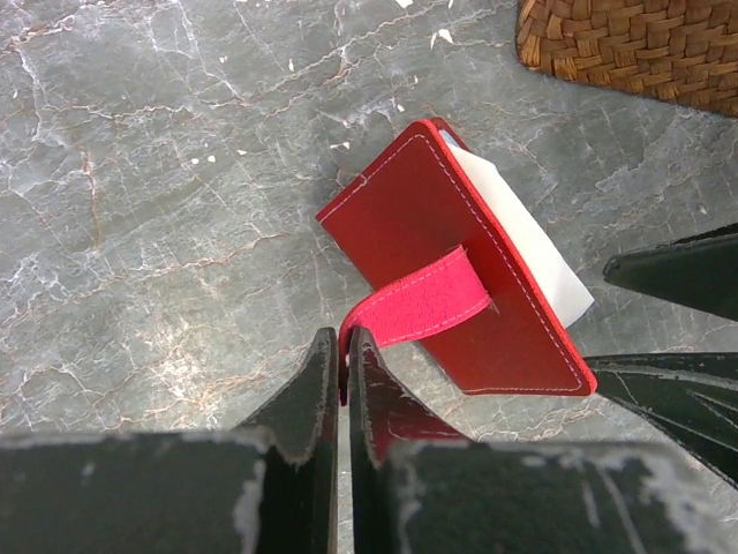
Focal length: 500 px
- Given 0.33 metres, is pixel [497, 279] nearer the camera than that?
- yes
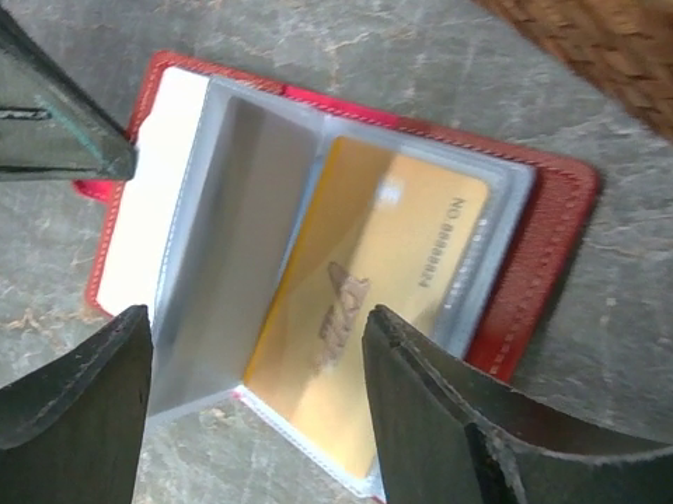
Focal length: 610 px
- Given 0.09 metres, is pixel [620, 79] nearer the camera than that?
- no
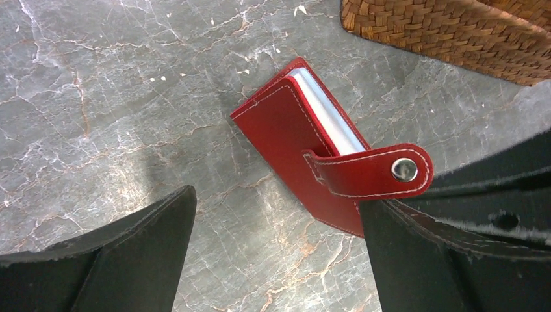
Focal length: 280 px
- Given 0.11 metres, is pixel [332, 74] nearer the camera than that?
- no
